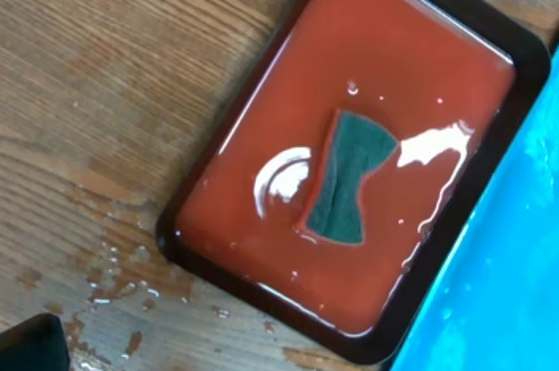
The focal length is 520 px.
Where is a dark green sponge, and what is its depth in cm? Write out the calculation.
Location: (346, 176)
Edge pixels: (327, 238), (368, 120)
Size in the image = √((368 - 327)² + (238 - 120)²) = 125 px
Physical size ≈ 9.4 cm
Depth = focal length × physical size / size in the image = 520 × 9.4 / 125 = 39.1 cm
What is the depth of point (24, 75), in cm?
36.1
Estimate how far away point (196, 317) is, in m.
0.375
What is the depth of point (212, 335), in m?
0.376
